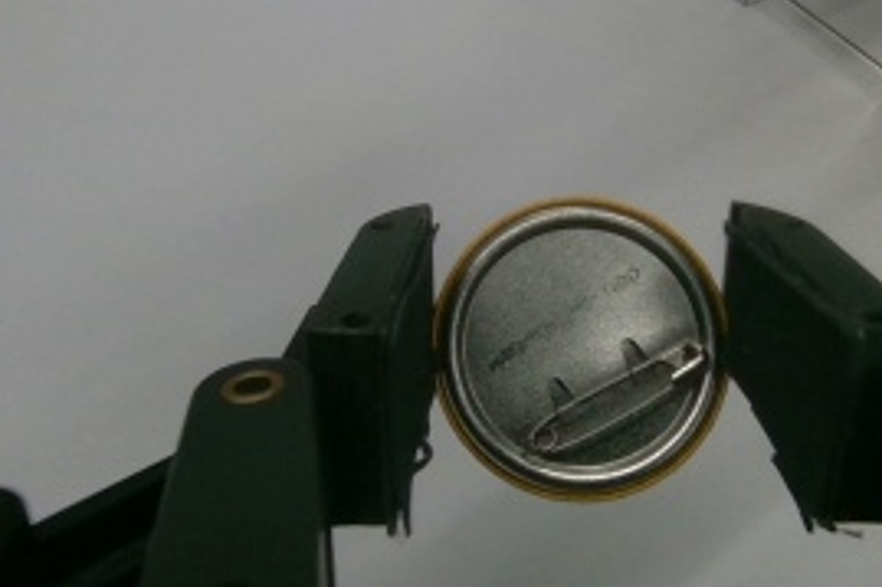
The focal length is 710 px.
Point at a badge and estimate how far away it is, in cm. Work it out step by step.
Position in the image: (581, 349)
Edges: (585, 201), (585, 500)
Apparent size = 500 - 201 = 299 px
Real size ≈ 4.2 cm
Depth = focal length * real size / apparent size = 710 * 4.2 / 299 = 10.0 cm
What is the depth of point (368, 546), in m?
0.16
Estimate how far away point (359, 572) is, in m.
0.16
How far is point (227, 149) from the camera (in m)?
0.22
